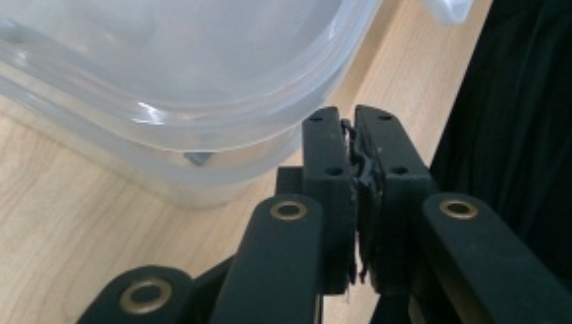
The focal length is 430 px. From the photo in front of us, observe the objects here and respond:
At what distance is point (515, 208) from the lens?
25.2 cm

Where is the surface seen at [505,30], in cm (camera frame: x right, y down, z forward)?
(17.4, -10.4, 32.2)

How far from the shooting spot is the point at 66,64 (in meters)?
0.215

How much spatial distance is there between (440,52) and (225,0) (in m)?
0.136

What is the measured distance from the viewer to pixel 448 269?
2.53 inches

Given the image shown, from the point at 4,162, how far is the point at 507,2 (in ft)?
1.248

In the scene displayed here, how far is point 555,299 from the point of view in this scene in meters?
0.054

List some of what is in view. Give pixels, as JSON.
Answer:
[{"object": "clear box", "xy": [144, 32]}]

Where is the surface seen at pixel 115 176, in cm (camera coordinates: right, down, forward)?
(-8.1, 0.7, 21.1)

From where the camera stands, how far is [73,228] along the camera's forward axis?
20.2 cm

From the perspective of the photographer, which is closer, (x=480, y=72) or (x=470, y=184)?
(x=470, y=184)

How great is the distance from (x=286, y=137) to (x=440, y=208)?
0.161m

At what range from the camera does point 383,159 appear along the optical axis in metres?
0.090

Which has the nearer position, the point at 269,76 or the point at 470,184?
the point at 269,76

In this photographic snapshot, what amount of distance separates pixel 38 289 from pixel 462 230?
19.1 cm

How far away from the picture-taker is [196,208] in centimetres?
21.5

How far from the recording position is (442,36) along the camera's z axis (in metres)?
0.268

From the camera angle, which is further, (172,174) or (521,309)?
(172,174)
